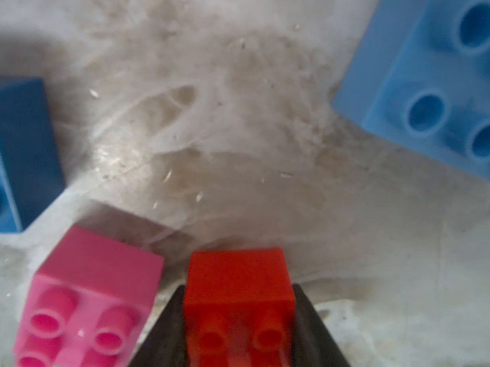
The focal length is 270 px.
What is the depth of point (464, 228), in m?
0.10
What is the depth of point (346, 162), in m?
0.08
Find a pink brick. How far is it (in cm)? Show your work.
Location: (95, 281)
Edges: (29, 292), (139, 332)
Apparent size = sqrt((139 - 29)^2 + (332 - 292)^2) = 117 px
Actual size ≈ 3.1 cm
Depth = focal length * actual size / apparent size = 270 * 3.1 / 117 = 7.2 cm
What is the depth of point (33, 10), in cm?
6.5
